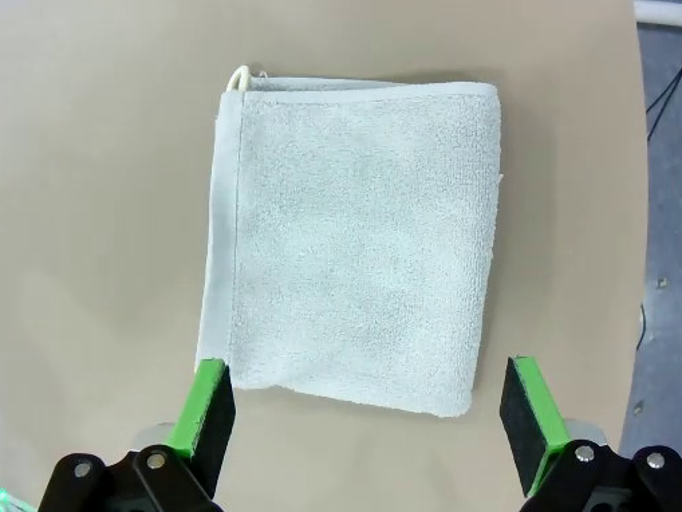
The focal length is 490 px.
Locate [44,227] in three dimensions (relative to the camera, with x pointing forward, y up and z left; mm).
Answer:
(376, 23, 261)

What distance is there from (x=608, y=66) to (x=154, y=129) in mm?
309

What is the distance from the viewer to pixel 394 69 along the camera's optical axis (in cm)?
28.1

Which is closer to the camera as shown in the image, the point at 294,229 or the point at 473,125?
the point at 473,125

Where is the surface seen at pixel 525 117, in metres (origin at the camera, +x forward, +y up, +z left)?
(0.265, 0.081, -0.108)

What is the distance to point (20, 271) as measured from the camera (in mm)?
395

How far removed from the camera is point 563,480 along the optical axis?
0.08 metres

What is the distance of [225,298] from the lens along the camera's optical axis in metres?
0.28

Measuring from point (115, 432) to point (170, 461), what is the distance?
1.172ft

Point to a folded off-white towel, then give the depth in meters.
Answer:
(357, 260), 0.270 meters

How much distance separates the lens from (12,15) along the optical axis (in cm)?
36.6

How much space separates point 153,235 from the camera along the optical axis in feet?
1.12

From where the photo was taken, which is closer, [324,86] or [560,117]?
[560,117]

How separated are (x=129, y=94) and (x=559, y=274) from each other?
0.33 m

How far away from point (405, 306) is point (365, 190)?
0.220 feet

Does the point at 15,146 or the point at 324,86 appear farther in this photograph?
the point at 15,146

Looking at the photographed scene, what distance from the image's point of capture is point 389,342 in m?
0.27

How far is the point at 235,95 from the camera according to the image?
0.28 meters
